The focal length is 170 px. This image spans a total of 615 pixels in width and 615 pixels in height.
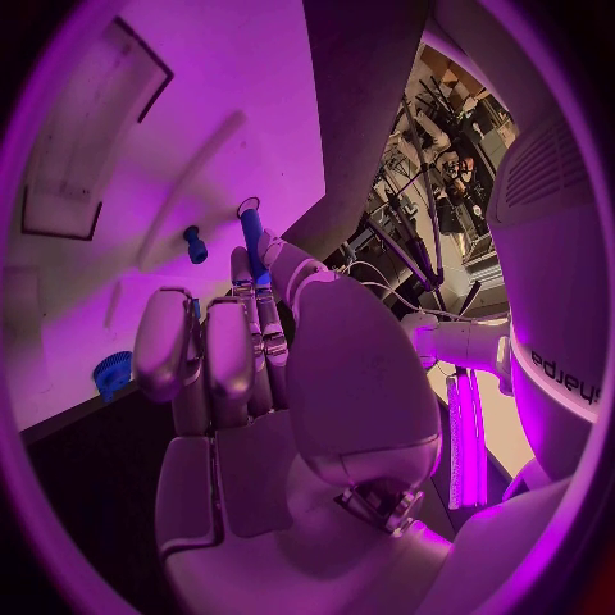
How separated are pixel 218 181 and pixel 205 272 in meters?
0.090

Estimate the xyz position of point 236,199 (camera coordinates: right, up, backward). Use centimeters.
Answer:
(-5.1, 6.7, -11.8)

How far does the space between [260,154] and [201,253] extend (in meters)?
0.070

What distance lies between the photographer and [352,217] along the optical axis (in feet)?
1.398

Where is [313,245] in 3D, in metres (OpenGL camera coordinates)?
(0.024, 0.114, -0.389)

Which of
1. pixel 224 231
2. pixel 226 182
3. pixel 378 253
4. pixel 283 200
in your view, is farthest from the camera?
pixel 378 253

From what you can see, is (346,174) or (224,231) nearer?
(224,231)

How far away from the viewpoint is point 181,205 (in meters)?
0.086

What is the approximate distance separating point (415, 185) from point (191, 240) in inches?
129.60

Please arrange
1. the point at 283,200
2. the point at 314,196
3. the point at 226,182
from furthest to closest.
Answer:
the point at 314,196, the point at 283,200, the point at 226,182

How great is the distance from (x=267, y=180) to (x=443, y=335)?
1.504 ft

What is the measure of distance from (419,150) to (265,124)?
0.702m

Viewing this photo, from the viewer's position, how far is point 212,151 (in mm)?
76

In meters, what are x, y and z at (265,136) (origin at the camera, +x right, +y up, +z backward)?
(-0.025, 0.092, -0.093)

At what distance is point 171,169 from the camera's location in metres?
0.066

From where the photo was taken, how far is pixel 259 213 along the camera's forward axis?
15.5cm

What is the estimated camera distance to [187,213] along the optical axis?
93 mm

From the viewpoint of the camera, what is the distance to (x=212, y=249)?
14.1cm

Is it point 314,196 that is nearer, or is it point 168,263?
point 168,263

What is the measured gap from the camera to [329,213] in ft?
0.984

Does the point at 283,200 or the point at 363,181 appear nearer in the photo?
the point at 283,200

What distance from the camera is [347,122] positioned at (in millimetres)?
128

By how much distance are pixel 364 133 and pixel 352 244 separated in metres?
1.190
